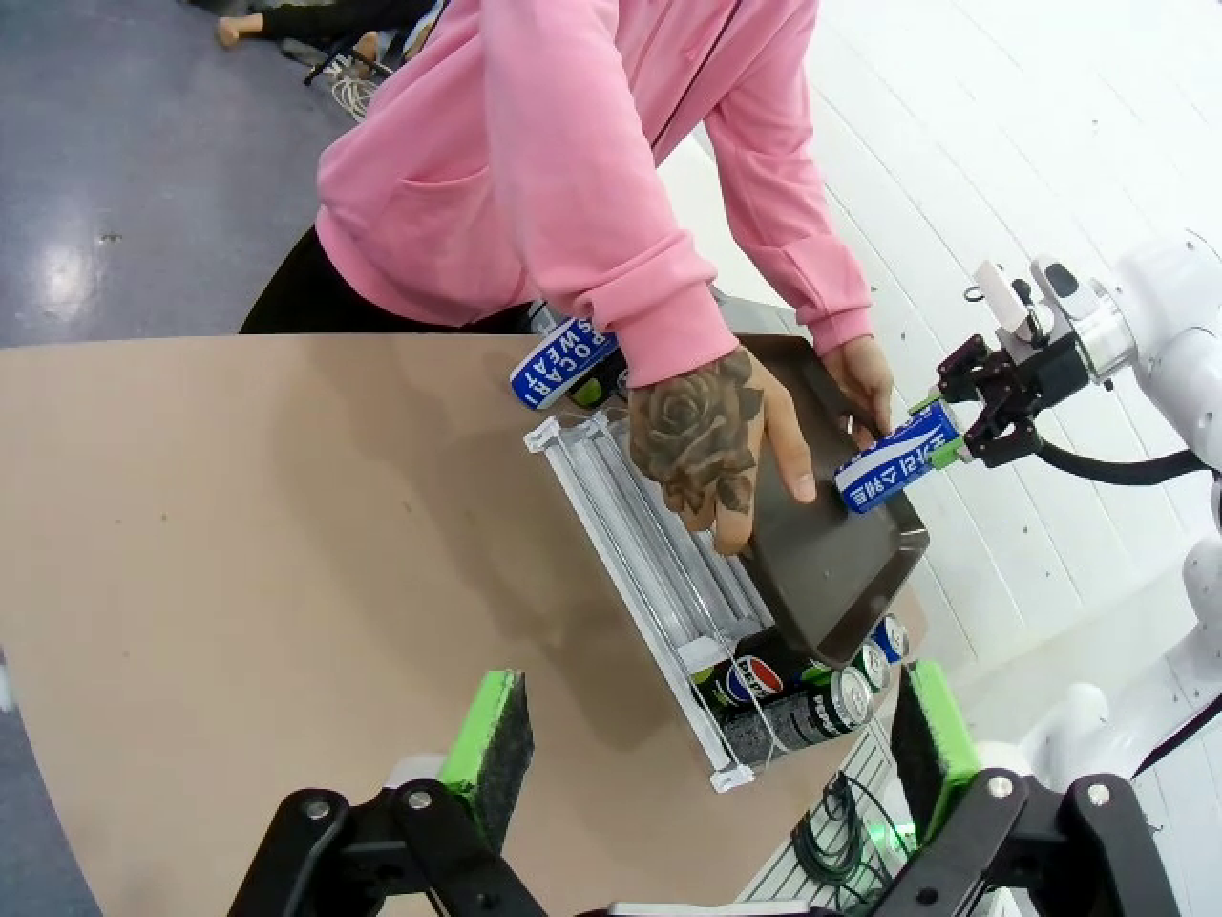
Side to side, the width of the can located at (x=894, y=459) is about 5cm.
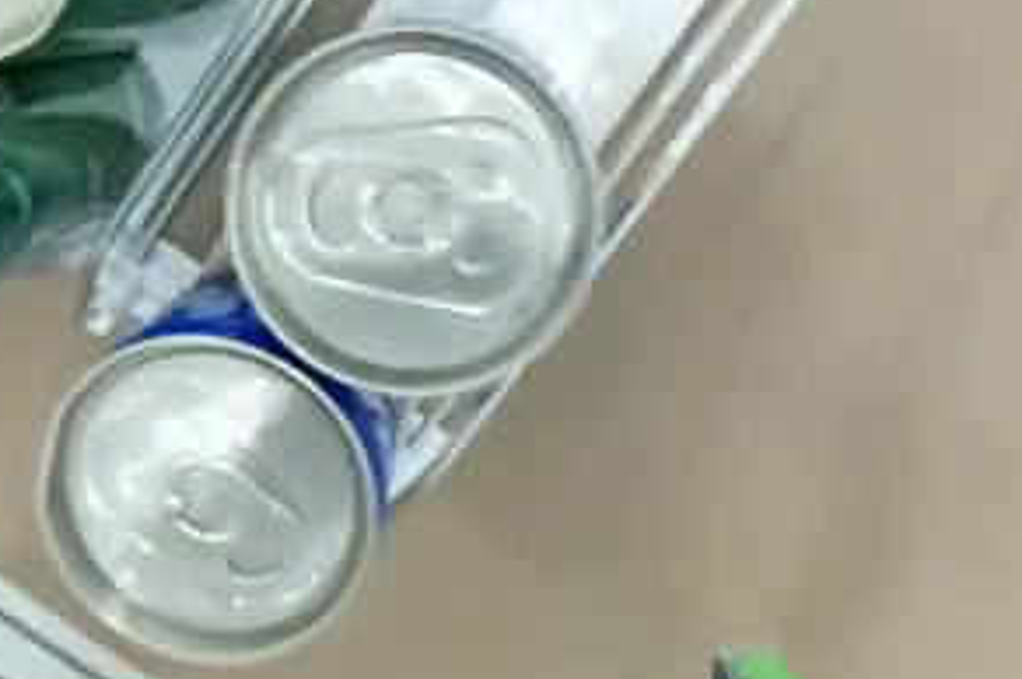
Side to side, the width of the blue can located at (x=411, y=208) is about 5cm.
